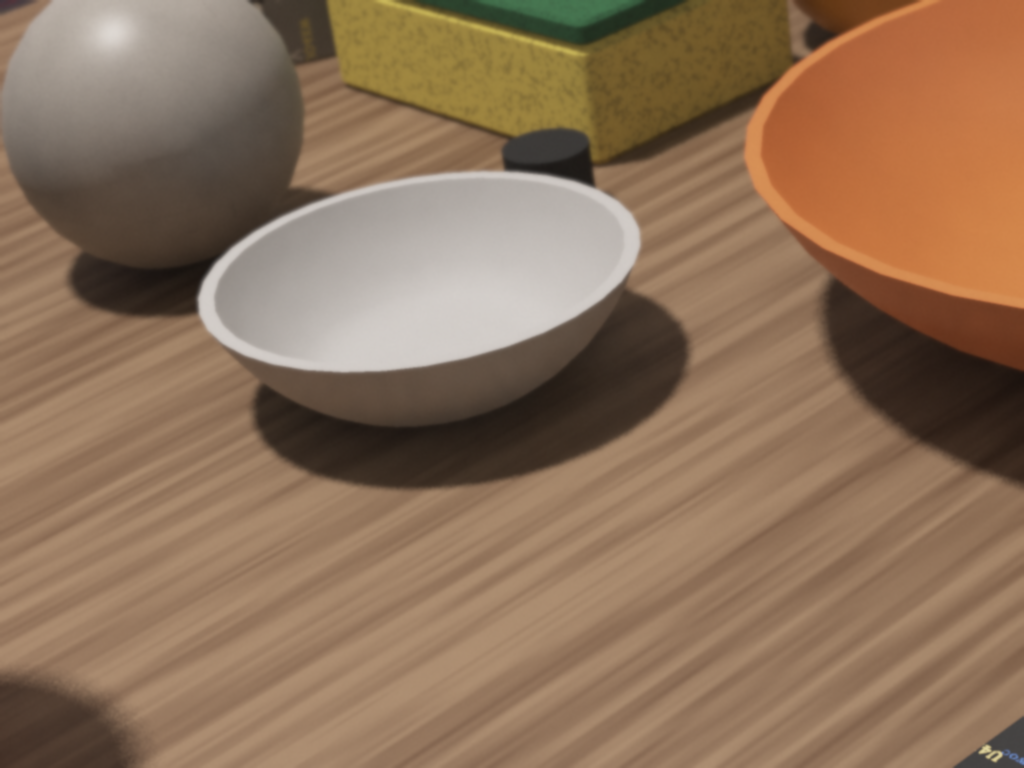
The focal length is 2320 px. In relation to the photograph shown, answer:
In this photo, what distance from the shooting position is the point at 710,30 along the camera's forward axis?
0.550 metres

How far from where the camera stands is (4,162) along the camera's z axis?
59.9 cm

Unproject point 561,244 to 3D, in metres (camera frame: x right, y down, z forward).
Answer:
(0.010, -0.028, 0.471)

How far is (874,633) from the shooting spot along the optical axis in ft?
1.192

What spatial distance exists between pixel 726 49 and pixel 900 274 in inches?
7.08

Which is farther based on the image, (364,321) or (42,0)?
(42,0)

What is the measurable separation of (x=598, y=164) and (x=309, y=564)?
0.170 meters

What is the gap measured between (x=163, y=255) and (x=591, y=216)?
0.100 m

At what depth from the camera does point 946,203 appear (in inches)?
18.74

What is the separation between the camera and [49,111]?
1.599 ft

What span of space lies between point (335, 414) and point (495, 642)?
74 millimetres

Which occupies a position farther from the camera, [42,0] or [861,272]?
[42,0]

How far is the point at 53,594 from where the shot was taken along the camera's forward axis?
1.340 feet

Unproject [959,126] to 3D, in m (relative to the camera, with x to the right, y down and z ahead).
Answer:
(0.095, -0.054, 0.490)

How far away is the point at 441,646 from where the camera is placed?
14.85 inches

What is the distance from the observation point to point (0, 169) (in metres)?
0.595

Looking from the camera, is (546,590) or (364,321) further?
(364,321)
